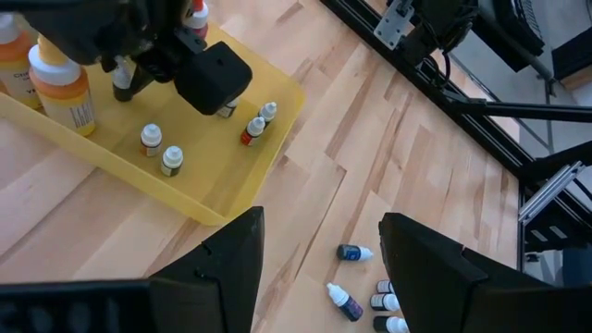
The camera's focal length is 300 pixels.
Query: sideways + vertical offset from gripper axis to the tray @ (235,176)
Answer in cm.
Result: 8.3 cm left, then 6.9 cm down
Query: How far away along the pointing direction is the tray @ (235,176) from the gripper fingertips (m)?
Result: 0.223 m
